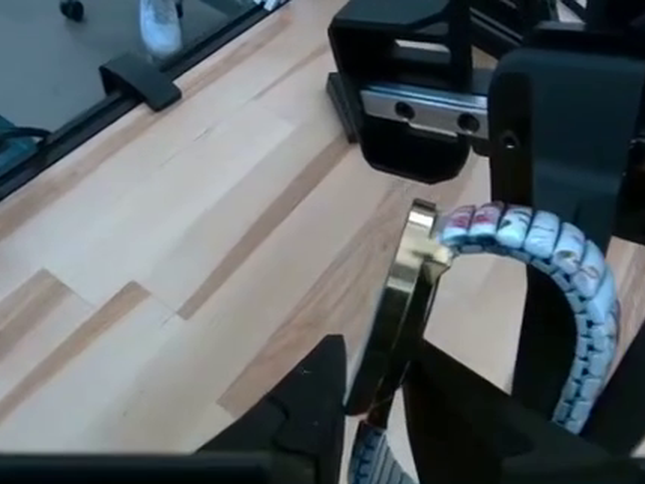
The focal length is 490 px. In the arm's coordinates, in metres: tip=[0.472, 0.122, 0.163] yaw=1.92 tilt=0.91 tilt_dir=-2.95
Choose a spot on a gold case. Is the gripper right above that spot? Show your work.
Gold case: at (406, 286)
Spot straight below the gripper: (377, 357)
Error right in the picture ≈ -0.002 m
Error up in the picture ≈ 0.003 m
Picture right, in the arm's axes = (cos(yaw), sin(yaw)) = (cos(1.92), sin(1.92)) = (-0.342, 0.940)
Picture up, in the arm's axes = (-sin(yaw), cos(yaw)) = (-0.940, -0.342)
Move = error right · picture right + error up · picture up = -0.002 · (-0.342, 0.940) + 0.003 · (-0.940, -0.342) = (-0.002, -0.003) m
Goal = tip + move = (0.472, 0.122) + (-0.002, -0.003) = (0.470, 0.119) m
Length of the move = √((-0.002)² + (-0.003)²) = 0.004 m
Lined up (within 0.02 m)? 0.004 < 0.02, so yes
